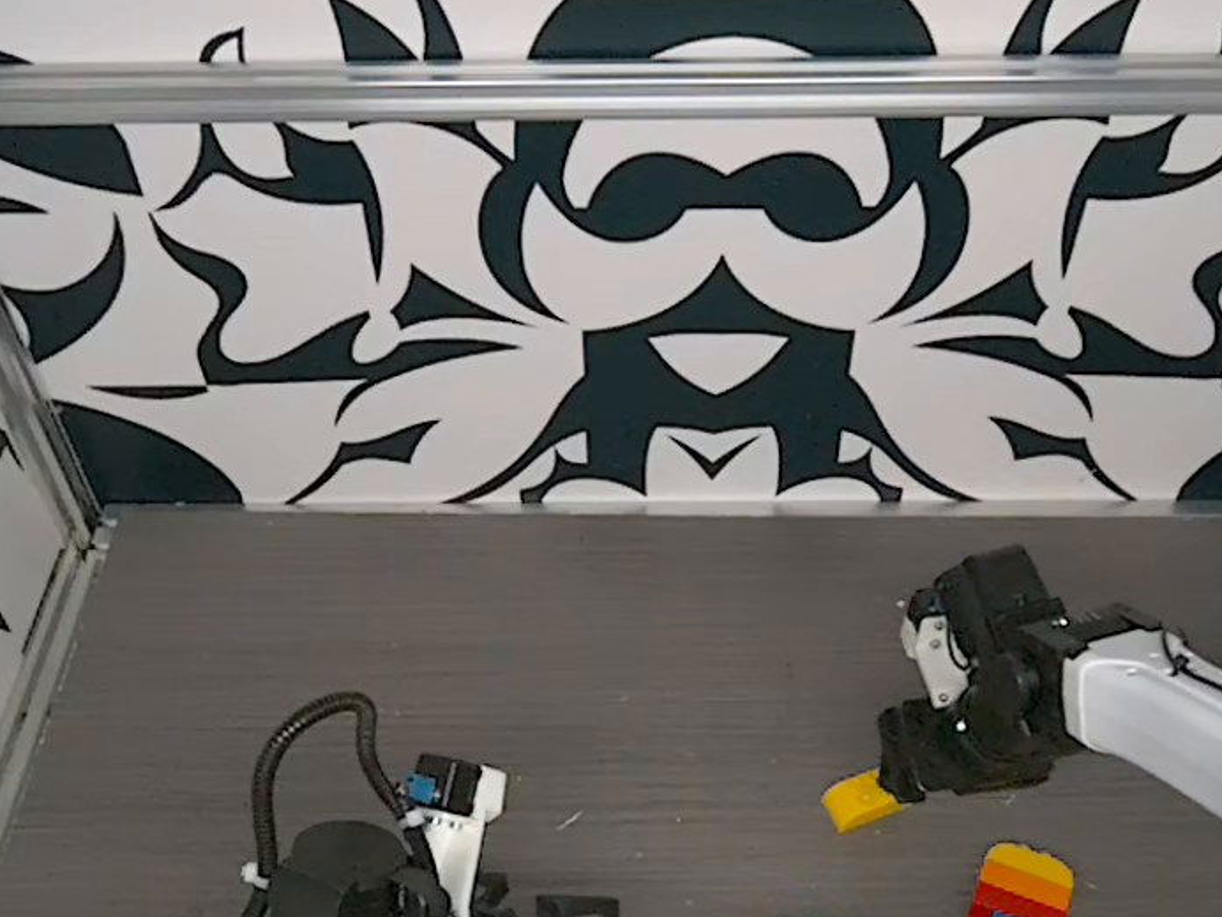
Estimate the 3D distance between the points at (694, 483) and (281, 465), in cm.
38.2
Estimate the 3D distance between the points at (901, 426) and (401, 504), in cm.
47.0
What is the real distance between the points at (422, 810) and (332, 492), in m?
0.590
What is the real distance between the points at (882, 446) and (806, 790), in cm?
36.5
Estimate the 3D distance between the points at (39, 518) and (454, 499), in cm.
38.1
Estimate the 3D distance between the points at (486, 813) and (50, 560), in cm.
71.1
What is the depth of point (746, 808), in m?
1.038
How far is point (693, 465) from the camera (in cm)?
123.7
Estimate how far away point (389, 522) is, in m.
1.229
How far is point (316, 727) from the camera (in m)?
0.634
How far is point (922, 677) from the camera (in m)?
0.935
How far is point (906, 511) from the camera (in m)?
1.273
